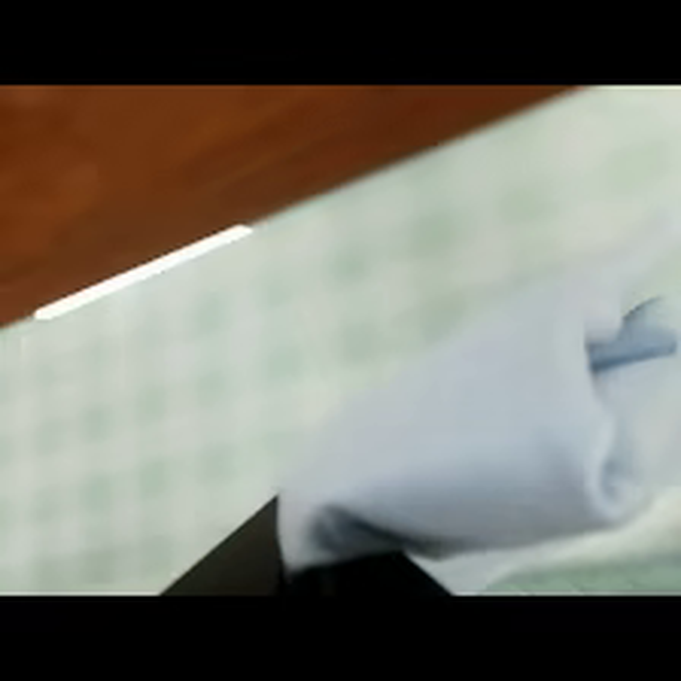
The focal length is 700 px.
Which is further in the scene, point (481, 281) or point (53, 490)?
point (53, 490)

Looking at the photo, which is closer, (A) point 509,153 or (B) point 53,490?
(A) point 509,153

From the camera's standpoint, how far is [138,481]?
0.71 meters

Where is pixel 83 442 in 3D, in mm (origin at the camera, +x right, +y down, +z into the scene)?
(-232, 70, 763)

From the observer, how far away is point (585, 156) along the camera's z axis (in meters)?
0.53

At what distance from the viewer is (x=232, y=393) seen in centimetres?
66.9

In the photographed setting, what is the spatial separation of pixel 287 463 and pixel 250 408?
0.213ft

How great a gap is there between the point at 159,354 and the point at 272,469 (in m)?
0.18

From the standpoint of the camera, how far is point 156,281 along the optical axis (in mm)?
740

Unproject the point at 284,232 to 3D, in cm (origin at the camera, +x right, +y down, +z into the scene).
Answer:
(-1.1, -13.8, 66.0)

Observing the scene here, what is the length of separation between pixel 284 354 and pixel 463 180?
216mm

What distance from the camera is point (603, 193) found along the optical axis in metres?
0.52

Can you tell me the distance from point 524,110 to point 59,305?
542 mm

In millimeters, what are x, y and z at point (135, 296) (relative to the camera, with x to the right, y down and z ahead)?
(-173, -89, 753)

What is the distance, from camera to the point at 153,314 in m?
0.73

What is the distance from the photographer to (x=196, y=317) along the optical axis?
703 millimetres

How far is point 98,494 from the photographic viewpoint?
2.426ft

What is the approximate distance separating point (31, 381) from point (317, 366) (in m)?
0.38

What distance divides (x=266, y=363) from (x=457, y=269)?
0.20 meters

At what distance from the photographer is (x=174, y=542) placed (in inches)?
26.76
